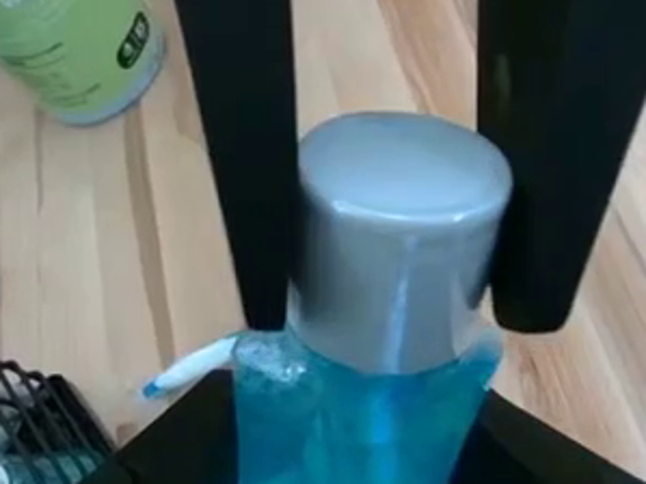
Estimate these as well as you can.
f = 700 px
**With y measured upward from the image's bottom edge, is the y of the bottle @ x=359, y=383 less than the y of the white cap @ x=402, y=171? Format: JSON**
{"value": "yes"}

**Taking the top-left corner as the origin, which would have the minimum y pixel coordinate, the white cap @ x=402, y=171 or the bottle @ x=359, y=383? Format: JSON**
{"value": "the white cap"}

